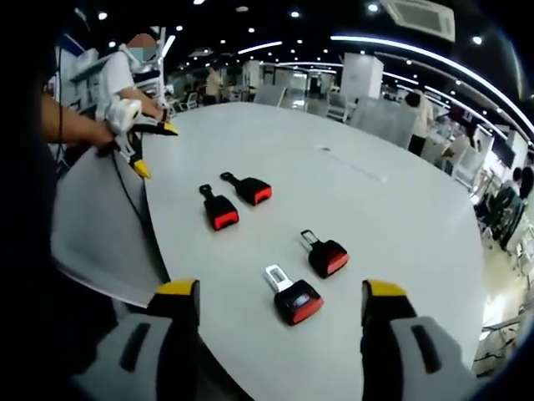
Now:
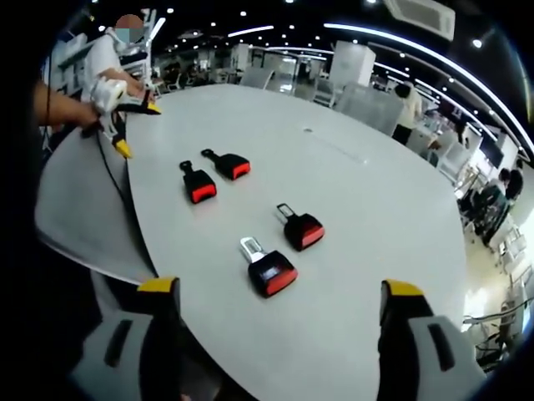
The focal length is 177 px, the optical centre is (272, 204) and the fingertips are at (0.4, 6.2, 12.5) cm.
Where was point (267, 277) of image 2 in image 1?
[295, 307]
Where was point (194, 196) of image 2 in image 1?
[216, 223]
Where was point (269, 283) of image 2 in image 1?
[296, 312]
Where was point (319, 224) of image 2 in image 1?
[344, 250]
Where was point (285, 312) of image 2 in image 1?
[311, 340]
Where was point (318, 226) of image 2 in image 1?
[342, 253]
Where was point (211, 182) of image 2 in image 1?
[233, 208]
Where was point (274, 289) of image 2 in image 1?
[299, 317]
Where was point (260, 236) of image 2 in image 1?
[285, 264]
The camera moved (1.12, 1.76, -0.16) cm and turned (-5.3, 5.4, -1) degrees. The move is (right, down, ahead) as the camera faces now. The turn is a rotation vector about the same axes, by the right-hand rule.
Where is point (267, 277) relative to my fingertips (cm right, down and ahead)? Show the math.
In image 1: (295, 307)
Lens distortion: too large to triangulate
Depth by eye ≈ 19.4 cm
Right of the camera ≈ -0.7 cm
Down from the camera ≈ 8.4 cm
Offset = (right, down, depth) - fingertips = (-0.7, 8.4, 19.4) - (0.4, 6.2, 12.5) = (-1.1, 2.2, 6.9) cm
If I closed now, would that point be between the fingertips? no
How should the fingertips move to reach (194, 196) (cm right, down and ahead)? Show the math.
In image 1: (216, 223)
Lens distortion: too large to triangulate
Depth by eye ≈ 28.0 cm
Right of the camera ≈ -13.3 cm
Down from the camera ≈ -1.4 cm
Offset = (right, down, depth) - fingertips = (-13.3, -1.4, 28.0) - (0.4, 6.2, 12.5) = (-13.7, -7.6, 15.5) cm
If I closed now, would that point be between the fingertips? no
